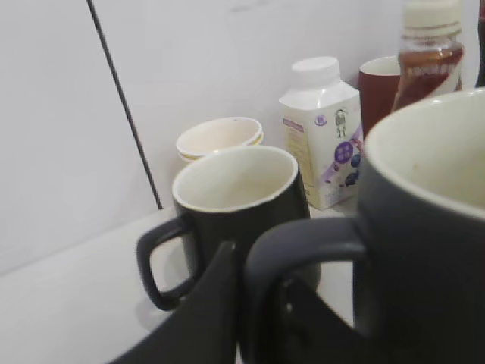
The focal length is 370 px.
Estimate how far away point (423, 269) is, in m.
0.071
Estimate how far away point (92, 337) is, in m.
0.251
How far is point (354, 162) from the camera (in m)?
0.326
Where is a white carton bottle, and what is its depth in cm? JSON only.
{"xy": [320, 106], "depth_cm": 29.8}
